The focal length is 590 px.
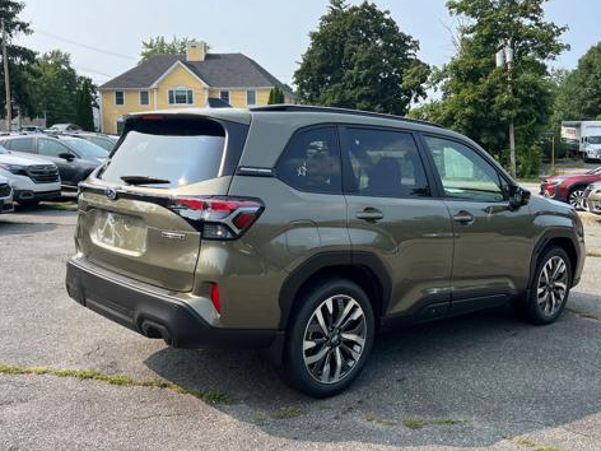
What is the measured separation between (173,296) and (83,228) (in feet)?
4.16

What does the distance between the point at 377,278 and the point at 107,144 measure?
638 inches

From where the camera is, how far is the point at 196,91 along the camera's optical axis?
55588mm

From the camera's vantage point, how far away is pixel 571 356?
4.82 metres

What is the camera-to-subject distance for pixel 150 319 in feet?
11.4

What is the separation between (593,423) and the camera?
362 cm

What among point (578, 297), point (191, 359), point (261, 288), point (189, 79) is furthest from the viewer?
point (189, 79)

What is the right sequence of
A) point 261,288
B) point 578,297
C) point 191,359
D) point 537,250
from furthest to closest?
point 578,297, point 537,250, point 191,359, point 261,288

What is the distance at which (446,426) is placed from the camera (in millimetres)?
3544

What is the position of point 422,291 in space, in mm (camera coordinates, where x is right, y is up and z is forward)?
(905, -488, 4375)

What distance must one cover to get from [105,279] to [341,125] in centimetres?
188

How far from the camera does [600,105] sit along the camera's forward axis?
219ft

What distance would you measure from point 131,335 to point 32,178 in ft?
30.1

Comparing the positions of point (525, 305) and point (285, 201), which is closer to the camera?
point (285, 201)

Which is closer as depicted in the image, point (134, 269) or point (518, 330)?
point (134, 269)

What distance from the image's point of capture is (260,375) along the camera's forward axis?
14.0 feet

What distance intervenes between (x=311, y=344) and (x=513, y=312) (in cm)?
301

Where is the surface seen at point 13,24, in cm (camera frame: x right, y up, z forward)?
(-2462, 1720, 5153)

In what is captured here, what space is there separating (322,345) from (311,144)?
1.31m

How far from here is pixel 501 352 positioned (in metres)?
4.87

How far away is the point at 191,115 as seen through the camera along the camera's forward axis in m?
3.81

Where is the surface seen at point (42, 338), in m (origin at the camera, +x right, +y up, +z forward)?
(-2.14, -0.94, 4.94)

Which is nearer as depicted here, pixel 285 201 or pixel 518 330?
pixel 285 201
